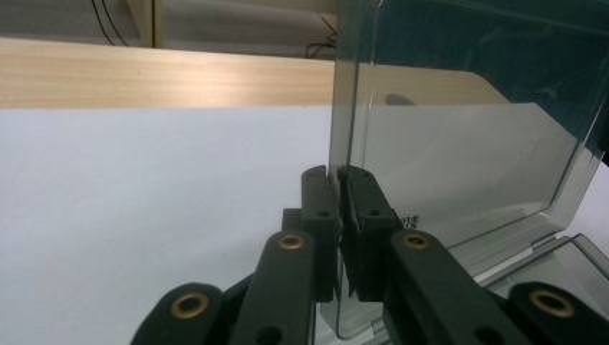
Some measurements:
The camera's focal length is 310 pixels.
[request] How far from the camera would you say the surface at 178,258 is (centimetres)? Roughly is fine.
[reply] 15 cm
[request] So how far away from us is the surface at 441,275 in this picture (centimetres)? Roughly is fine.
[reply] 6 cm
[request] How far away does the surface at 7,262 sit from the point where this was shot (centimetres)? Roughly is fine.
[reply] 13 cm
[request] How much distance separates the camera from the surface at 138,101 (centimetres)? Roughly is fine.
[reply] 23 cm
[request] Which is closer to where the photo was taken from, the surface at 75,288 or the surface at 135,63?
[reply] the surface at 75,288
